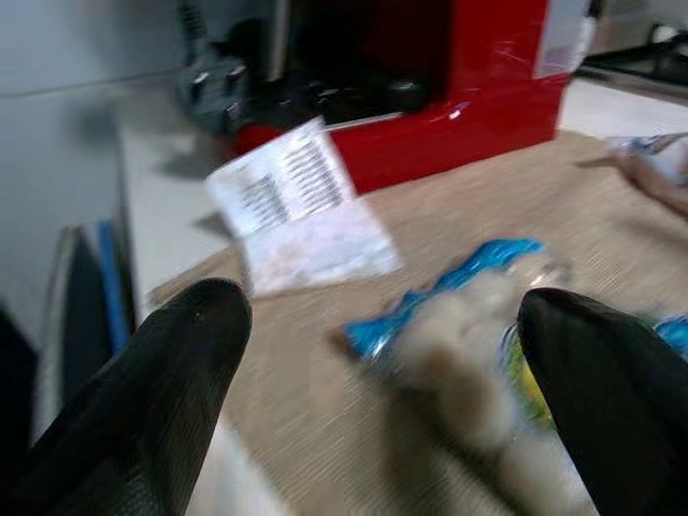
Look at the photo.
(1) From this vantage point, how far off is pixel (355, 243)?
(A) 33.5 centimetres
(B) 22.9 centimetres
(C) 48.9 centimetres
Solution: B
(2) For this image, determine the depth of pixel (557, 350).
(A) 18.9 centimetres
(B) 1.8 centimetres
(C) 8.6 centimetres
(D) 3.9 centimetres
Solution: C
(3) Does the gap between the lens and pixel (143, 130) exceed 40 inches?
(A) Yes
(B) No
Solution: B
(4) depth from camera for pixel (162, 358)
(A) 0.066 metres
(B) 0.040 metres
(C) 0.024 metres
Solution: A
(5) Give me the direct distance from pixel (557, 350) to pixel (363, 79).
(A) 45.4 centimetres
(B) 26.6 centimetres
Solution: B
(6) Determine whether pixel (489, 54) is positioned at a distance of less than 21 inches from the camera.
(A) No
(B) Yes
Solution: B
